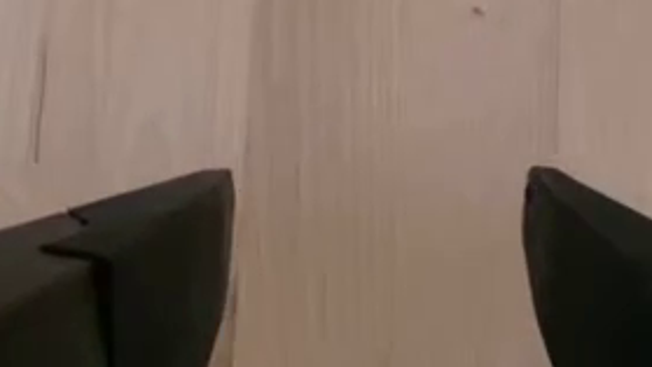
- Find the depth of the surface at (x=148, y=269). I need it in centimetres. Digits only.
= 7.8
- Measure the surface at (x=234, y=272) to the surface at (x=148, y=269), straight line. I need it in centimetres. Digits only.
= 15.8
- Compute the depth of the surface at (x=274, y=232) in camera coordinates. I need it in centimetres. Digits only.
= 23.4
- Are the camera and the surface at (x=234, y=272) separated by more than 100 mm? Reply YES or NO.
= YES
